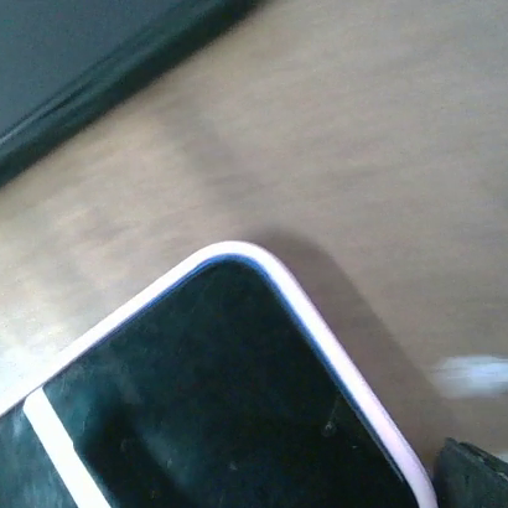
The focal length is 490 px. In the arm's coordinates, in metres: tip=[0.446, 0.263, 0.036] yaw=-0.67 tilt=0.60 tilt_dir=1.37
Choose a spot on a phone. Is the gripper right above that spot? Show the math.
Phone: pixel (206, 446)
Going straight down, the gripper lands at: (223, 457)
Gap right in the image ≈ -0.004 m
Gap up in the image ≈ 0.002 m
Image right, in the arm's axes = (cos(yaw), sin(yaw)) = (cos(-0.67), sin(-0.67)) = (0.784, -0.621)
Image up, in the arm's axes = (-sin(yaw), cos(yaw)) = (0.621, 0.784)
Move = gap right * image right + gap up * image up = -0.004 * (0.784, -0.621) + 0.002 * (0.621, 0.784) = (-0.002, 0.004) m
Goal = tip + move = (0.446, 0.263) + (-0.002, 0.004) = (0.444, 0.267) m
Distance to move = sqrt((-0.002)^2 + 0.004^2) = 0.004 m
Lined up (within 0.02 m)? 0.004 < 0.02, so yes
